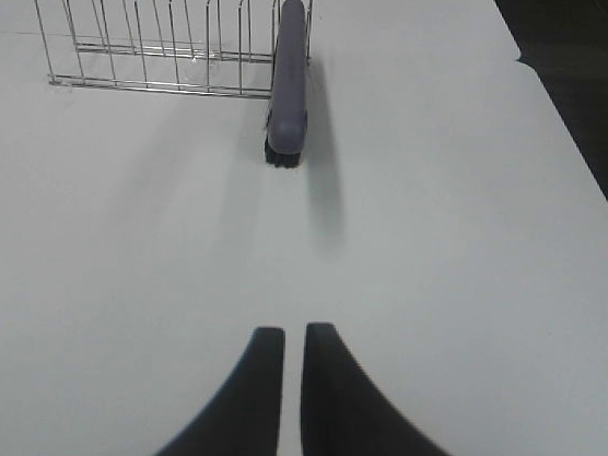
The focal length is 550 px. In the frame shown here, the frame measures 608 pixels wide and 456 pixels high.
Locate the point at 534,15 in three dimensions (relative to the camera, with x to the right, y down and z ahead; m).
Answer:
(0.992, -0.916, 2.396)

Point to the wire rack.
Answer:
(151, 44)

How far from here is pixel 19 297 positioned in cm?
42.5

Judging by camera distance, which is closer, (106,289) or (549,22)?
(106,289)

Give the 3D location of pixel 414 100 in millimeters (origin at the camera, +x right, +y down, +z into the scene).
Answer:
(132, -153, 656)

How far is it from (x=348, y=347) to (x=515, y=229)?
208mm

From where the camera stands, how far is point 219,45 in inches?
28.26

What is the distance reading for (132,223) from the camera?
488mm

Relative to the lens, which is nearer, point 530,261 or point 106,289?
point 106,289

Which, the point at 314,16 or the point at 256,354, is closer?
the point at 256,354

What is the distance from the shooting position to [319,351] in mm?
102

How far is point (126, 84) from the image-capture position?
2.116 feet

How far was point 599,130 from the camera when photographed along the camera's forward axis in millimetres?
1816

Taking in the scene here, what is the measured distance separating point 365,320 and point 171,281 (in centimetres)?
16.0

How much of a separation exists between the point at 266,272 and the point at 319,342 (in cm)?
35.2

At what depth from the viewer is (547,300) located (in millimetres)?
453

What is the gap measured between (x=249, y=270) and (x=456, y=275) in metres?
0.174

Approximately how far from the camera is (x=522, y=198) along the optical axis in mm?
538
